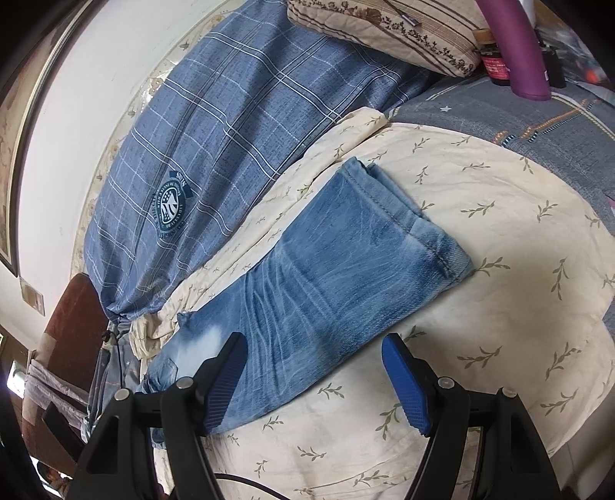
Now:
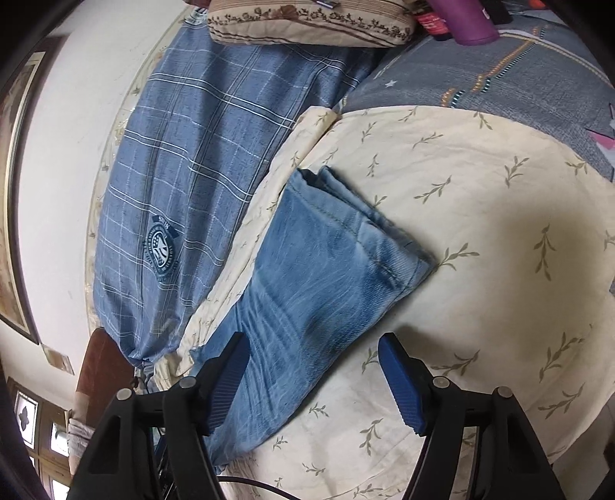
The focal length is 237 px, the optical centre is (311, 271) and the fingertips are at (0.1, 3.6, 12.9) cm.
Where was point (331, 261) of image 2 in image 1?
[374, 248]
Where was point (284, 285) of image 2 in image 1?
[317, 261]
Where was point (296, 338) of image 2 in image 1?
[330, 313]
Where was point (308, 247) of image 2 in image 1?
[349, 231]
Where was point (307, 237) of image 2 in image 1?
[350, 222]
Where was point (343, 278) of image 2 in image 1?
[387, 265]
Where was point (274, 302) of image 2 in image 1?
[304, 276]
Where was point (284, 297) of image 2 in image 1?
[316, 273]
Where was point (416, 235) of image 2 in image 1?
[459, 241]
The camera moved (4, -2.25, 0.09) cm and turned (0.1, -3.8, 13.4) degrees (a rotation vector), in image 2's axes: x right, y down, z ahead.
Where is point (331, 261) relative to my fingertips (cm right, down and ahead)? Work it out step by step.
Match in image 1: (374, 248)
Lens distortion: small
Without the rotation = (374, 248) rotated by (-0.1, 3.8, -13.4) degrees = (384, 232)
Parallax in x = 384 - 331 = 53 px
Pixels from centre = 384 - 311 = 73 px
Depth = (focal length * move right - pixels from centre * move ahead) / parallax = (237 * 4 - 73 * 0.09) / 53 = (948 - 6.57) / 53 = 941.43 / 53 = 17.8 cm
Right of the camera = (x - centre x) * depth / focal length = (331 - 311) * 17.8 / 237 = 1.5 cm
Down from the camera = (y - centre y) * depth / focal length = (261 - 271) * 17.8 / 237 = -0.8 cm
Offset = (right, down, depth) - fingertips = (1.5, -0.8, 17.8) - (0.1, 3.6, 12.9) = (1.4, -4.4, 4.9) cm
Between the fingers? no
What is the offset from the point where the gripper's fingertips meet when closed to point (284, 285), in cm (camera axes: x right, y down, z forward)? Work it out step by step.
Match in image 1: (317, 261)
Lens distortion: small
Without the rotation = (317, 261) rotated by (-0.1, 3.8, -13.4) degrees = (330, 258)
Parallax in x = 330 - 284 = 46 px
Pixels from centre = 330 - 311 = 19 px
Depth = (focal length * move right - pixels from centre * move ahead) / parallax = (237 * 4 - 19 * 0.09) / 46 = (948 - 1.71) / 46 = 946.29 / 46 = 20.6 cm
Right of the camera = (x - centre x) * depth / focal length = (284 - 311) * 20.6 / 237 = -2.3 cm
Down from the camera = (y - centre y) * depth / focal length = (285 - 271) * 20.6 / 237 = 1.2 cm
Offset = (right, down, depth) - fingertips = (-2.3, 1.2, 20.6) - (0.1, 3.6, 12.9) = (-2.4, -2.4, 7.7) cm
Between the fingers? no
